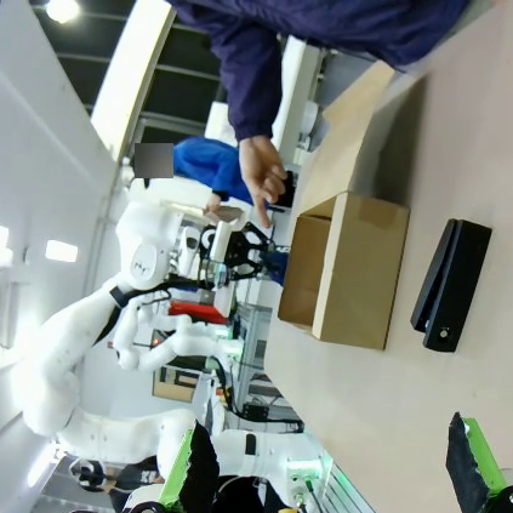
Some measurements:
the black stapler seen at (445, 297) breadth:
4.8 centimeters
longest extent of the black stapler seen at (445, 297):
12.0 centimeters
